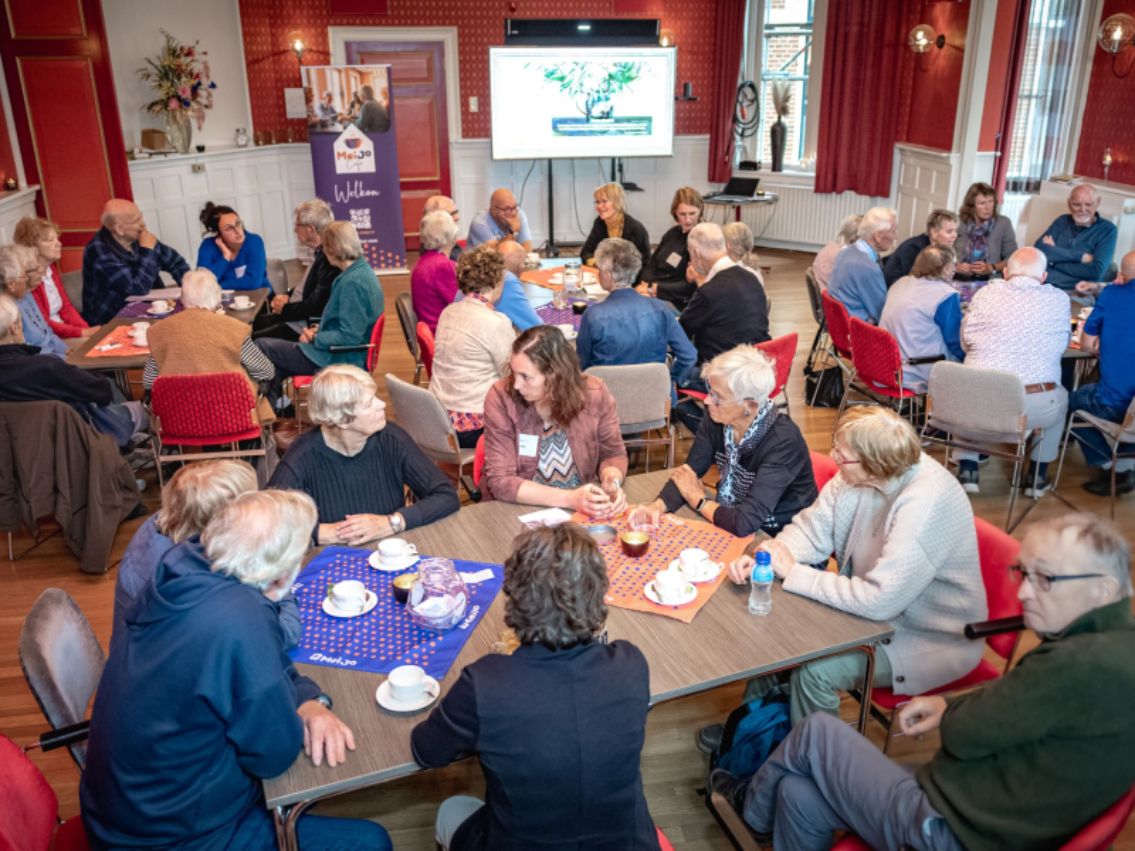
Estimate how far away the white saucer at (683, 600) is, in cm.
243.0
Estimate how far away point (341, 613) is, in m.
2.414
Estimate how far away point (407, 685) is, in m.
2.042
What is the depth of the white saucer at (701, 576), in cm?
254.3
